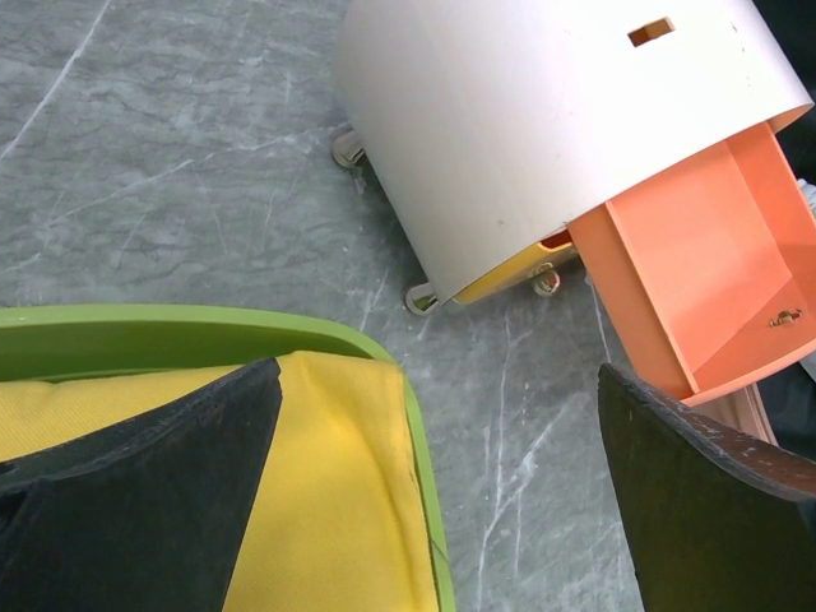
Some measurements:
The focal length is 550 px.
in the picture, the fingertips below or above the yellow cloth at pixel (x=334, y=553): above
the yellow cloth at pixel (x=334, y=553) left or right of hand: left
